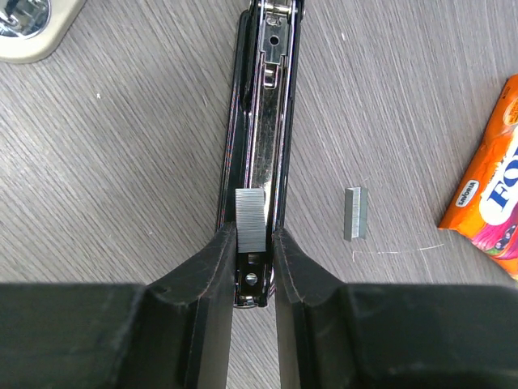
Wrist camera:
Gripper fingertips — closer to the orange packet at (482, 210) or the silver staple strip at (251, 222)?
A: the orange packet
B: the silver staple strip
B
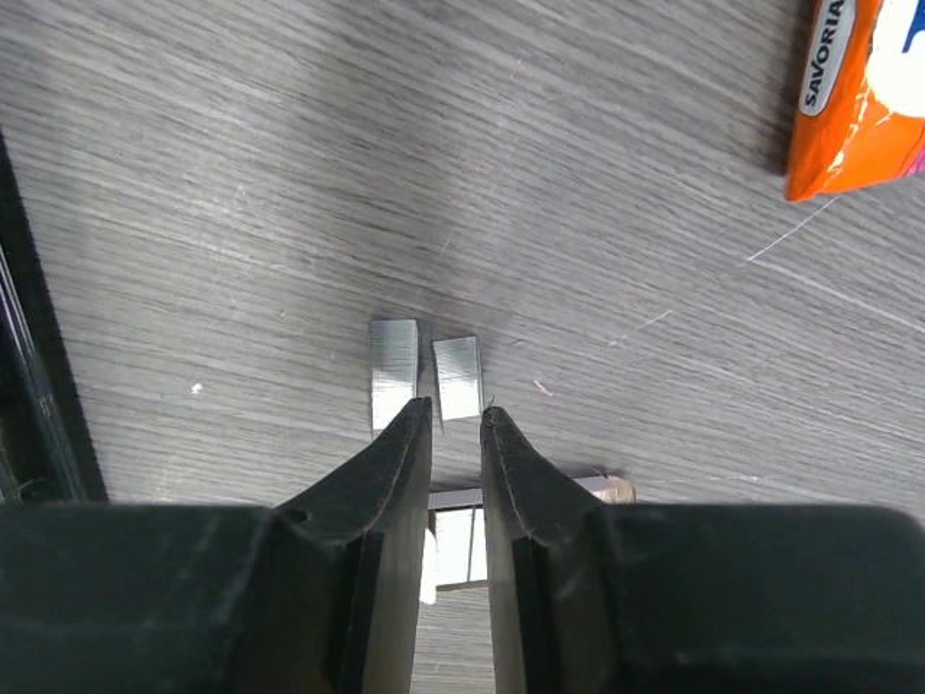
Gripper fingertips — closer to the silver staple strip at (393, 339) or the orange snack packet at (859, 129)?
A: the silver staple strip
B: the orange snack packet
A
